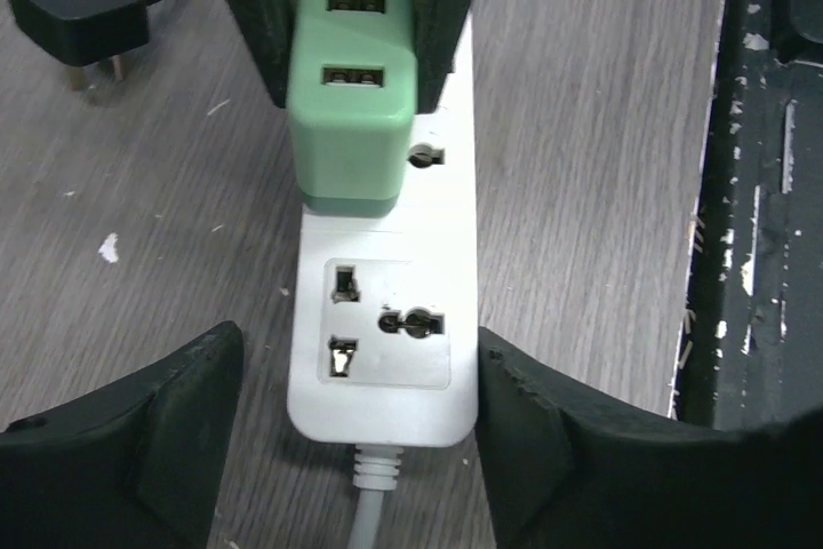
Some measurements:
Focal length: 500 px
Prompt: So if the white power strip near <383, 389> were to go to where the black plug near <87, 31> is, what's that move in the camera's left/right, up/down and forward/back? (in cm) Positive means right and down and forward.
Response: (-9.1, -10.4, 3.0)

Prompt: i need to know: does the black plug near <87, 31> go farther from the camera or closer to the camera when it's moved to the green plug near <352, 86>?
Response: closer

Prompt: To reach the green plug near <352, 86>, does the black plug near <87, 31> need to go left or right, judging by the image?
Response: right

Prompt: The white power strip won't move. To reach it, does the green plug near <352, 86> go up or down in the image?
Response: down

